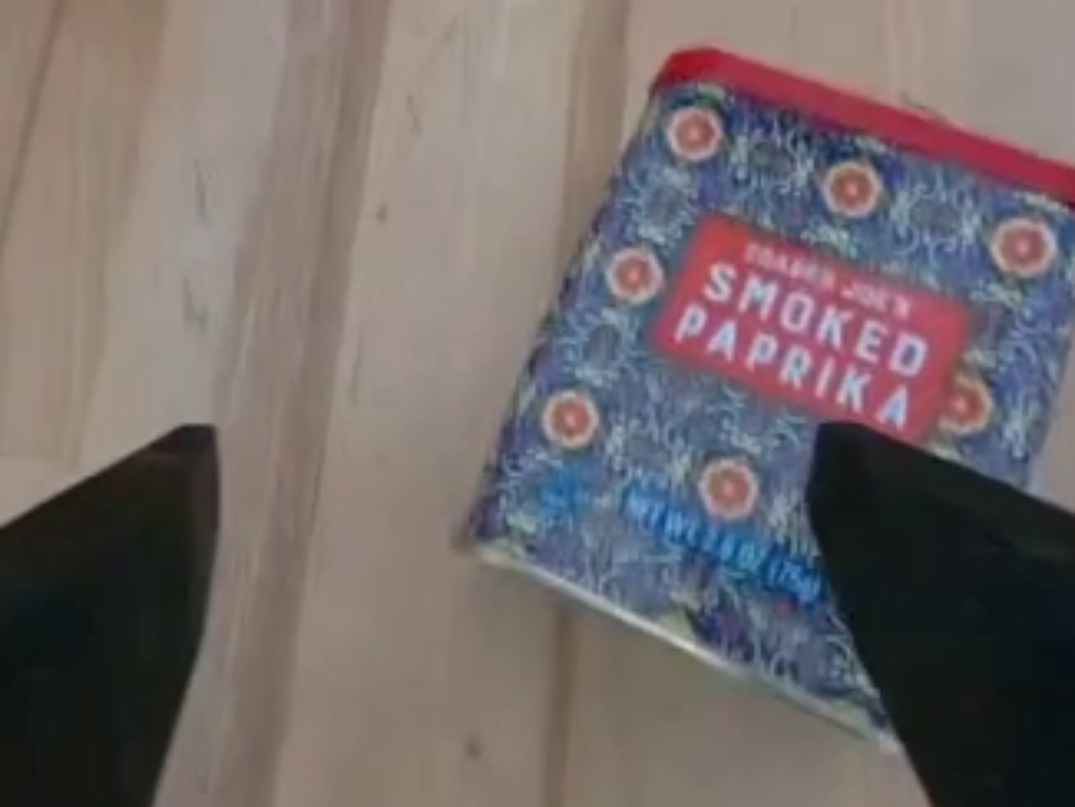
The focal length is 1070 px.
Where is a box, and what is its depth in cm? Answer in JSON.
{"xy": [855, 216], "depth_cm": 14.4}
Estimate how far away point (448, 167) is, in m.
0.20
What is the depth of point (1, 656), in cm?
6.2
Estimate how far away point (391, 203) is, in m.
0.20
